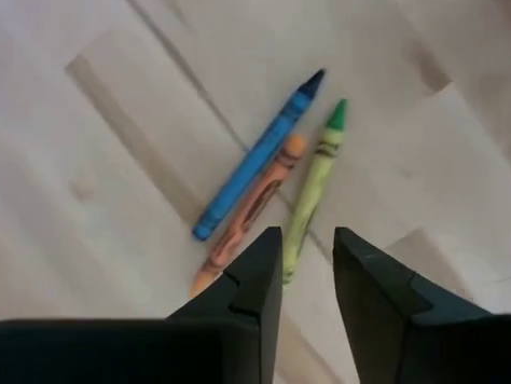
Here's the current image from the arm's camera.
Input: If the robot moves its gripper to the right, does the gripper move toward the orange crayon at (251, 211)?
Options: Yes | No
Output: No
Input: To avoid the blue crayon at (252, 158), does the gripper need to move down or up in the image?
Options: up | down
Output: down
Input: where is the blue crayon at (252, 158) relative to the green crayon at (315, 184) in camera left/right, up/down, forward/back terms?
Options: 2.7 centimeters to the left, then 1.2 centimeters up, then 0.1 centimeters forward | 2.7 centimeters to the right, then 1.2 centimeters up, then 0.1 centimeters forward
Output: 2.7 centimeters to the left, then 1.2 centimeters up, then 0.1 centimeters forward
